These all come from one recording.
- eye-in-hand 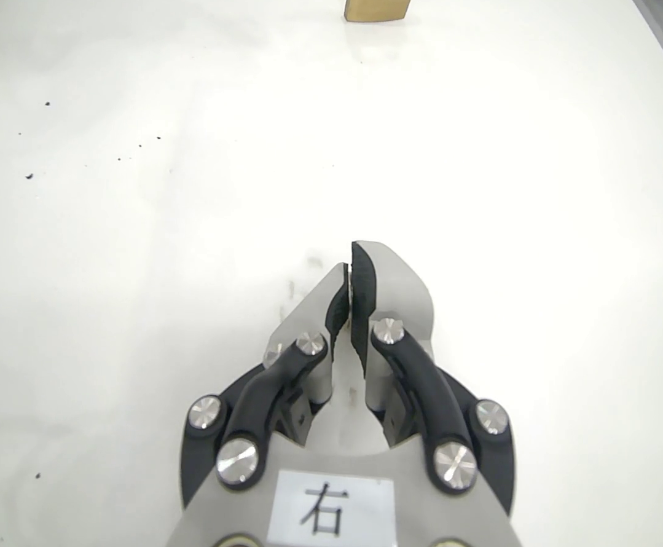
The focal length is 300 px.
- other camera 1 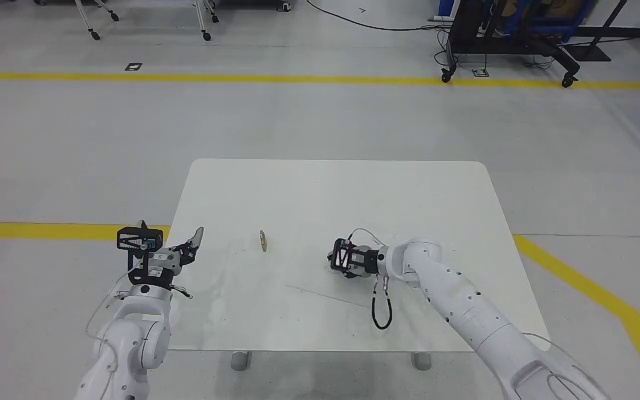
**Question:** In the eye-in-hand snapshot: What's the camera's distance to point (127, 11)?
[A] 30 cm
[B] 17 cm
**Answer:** [B]

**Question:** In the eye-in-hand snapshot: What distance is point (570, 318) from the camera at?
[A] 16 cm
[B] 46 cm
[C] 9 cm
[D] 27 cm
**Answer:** [A]

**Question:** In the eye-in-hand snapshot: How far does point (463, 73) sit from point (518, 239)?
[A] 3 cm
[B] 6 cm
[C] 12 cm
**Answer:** [C]

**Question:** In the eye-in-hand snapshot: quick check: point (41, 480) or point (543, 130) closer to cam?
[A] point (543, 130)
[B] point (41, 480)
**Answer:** [B]

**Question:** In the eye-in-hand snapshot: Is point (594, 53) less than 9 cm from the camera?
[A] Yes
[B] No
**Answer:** [B]

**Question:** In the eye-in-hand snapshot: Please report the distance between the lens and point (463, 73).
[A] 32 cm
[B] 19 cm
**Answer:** [B]

